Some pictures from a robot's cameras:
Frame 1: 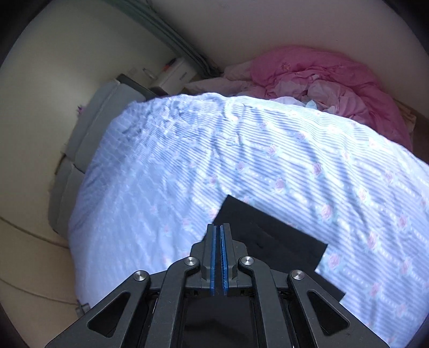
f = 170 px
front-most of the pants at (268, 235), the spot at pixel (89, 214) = pants at (268, 235)
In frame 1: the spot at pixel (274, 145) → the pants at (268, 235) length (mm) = 157
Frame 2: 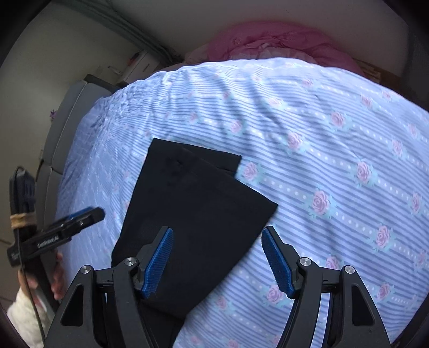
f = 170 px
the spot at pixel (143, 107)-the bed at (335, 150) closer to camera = bed at (335, 150)
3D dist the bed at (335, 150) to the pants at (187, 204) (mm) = 195
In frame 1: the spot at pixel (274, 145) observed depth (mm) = 278
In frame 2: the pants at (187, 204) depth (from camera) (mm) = 220
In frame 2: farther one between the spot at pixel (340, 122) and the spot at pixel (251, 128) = spot at pixel (251, 128)
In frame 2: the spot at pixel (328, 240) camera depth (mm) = 123
